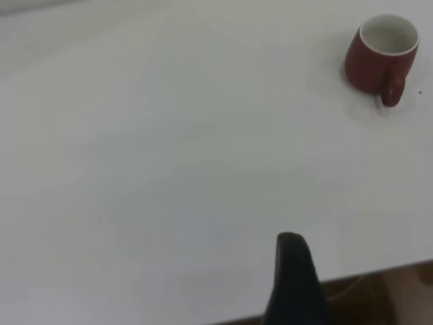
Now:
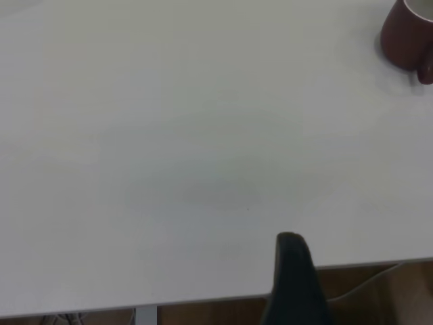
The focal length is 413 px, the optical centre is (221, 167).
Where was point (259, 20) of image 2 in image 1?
[234, 59]
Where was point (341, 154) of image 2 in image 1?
[320, 178]
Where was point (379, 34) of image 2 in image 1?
[343, 62]
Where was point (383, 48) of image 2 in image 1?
[348, 76]
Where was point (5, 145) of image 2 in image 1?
[14, 202]
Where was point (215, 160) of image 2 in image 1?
[208, 195]
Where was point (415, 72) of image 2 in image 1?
[378, 95]
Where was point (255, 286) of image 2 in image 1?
[256, 308]
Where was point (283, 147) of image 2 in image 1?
[268, 176]
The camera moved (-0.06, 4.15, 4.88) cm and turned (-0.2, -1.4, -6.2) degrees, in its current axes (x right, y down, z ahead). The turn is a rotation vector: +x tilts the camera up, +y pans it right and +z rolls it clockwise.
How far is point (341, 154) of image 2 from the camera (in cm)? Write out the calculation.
Same point in image 1: (320, 178)
Lens distortion: small
Without the rotation = (320, 178) rotated by (0.2, 1.4, 6.2) degrees = (329, 188)
Parallax in y = 188 - 154 = 34 px
Pixels from centre = 188 - 167 = 21 px
Depth = (focal length × move down - pixels from centre × move ahead) / parallax = (413 × 4.15 - 21 × 4.88) / 34 = (1713.95 - 102.48) / 34 = 1611.47 / 34 = 47.4 cm
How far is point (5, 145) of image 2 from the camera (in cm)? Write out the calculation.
Same point in image 1: (14, 202)
Lens distortion: small
Without the rotation = (14, 202) rotated by (0.2, 1.4, 6.2) degrees = (24, 178)
Parallax in y = 178 - 145 = 33 px
Pixels from centre = 178 - 167 = 11 px
Depth = (focal length × move down - pixels from centre × move ahead) / parallax = (413 × 4.15 - 11 × 4.88) / 33 = (1713.95 - 53.68) / 33 = 1660.27 / 33 = 50.3 cm
